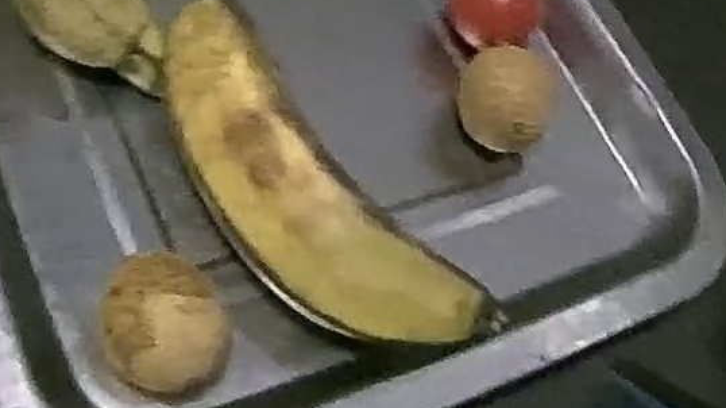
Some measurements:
[request] To grab the small brown fruit at (x=162, y=323), should the gripper move toward the left or right side of the image?
[reply] left
[request] A puck slides from the metal tray at (x=674, y=257) horizontally toward the right border of the image. Will it go over the image's central vertical line?
[reply] no
